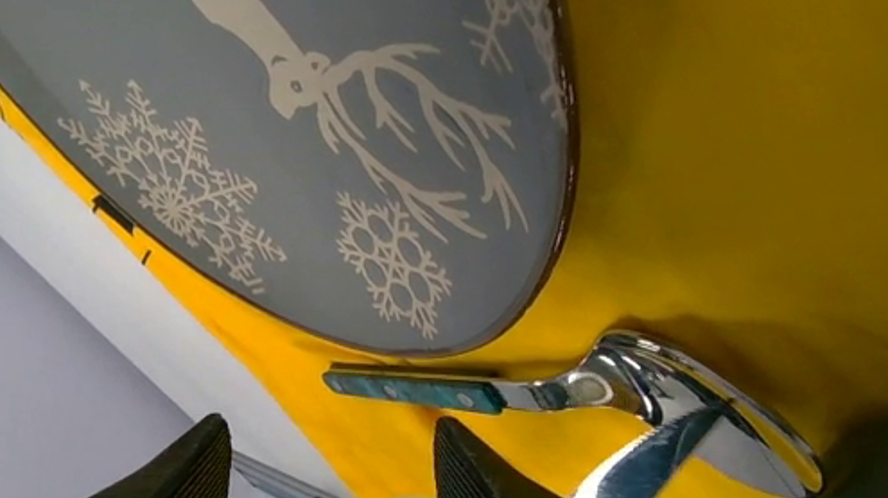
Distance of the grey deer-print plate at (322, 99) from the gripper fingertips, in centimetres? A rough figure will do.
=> Something like 7 cm.
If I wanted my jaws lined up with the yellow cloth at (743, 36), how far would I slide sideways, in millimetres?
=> About 57 mm right.
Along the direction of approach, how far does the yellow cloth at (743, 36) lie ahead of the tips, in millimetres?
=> Something like 9 mm.
